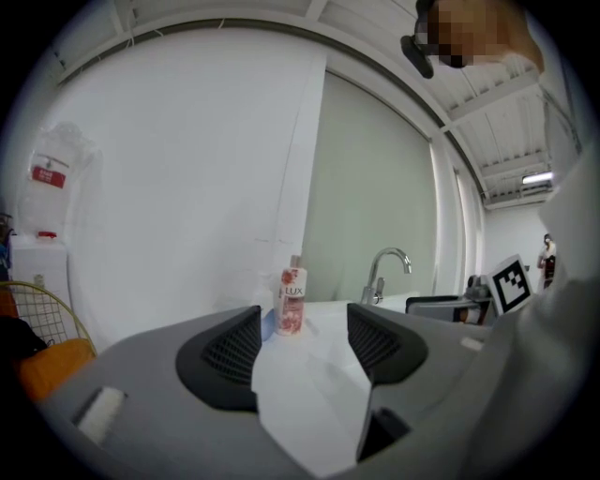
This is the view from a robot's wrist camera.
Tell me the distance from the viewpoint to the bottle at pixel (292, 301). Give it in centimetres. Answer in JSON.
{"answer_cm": 33}
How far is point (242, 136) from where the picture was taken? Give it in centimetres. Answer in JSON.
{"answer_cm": 40}
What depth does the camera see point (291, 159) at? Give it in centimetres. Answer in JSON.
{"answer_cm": 45}
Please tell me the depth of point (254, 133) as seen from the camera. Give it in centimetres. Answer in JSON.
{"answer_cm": 42}
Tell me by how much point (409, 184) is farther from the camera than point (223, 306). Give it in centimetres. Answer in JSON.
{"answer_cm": 55}
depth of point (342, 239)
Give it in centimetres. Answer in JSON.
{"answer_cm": 68}
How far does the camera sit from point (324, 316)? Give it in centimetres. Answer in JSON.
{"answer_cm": 43}
